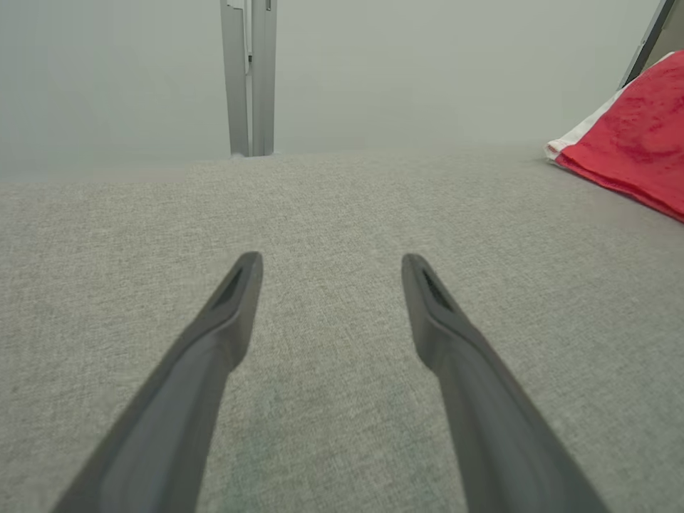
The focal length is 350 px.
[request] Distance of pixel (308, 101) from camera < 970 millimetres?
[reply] Yep
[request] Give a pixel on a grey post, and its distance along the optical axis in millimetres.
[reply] (249, 75), 545 millimetres
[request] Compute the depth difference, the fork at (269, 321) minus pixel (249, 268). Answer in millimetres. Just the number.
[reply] Fork not visible
